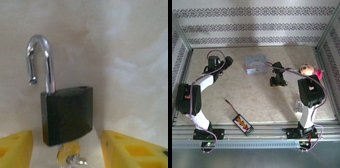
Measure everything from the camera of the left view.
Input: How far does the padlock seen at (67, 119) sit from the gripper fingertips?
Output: 24 mm
